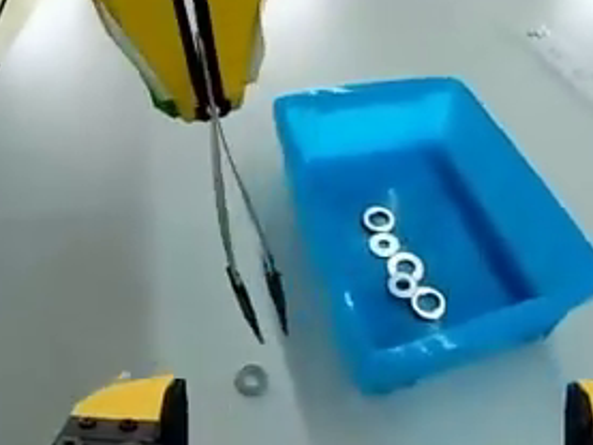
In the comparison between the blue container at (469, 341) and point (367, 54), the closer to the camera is the blue container at (469, 341).
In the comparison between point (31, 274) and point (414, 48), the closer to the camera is point (31, 274).
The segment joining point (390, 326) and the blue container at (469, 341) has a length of 6.2 cm.
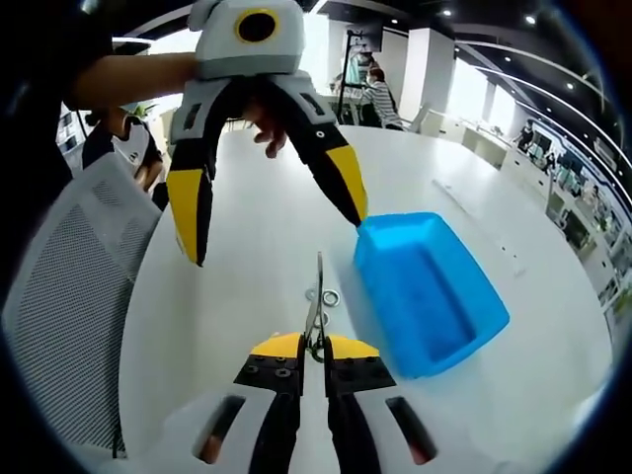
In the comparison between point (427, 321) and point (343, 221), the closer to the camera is point (427, 321).
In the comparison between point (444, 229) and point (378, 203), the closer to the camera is point (444, 229).
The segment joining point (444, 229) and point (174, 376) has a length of 33.8 cm.
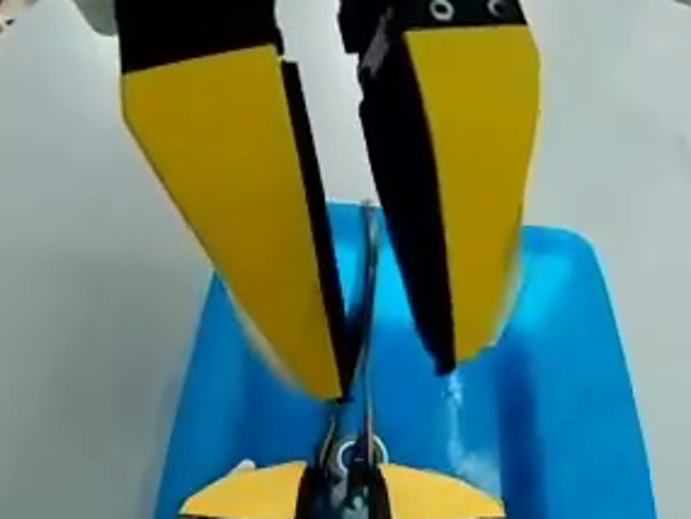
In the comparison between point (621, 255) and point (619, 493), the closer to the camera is point (619, 493).
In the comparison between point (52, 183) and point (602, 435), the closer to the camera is point (602, 435).
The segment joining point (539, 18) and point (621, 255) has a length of 31.6 cm.
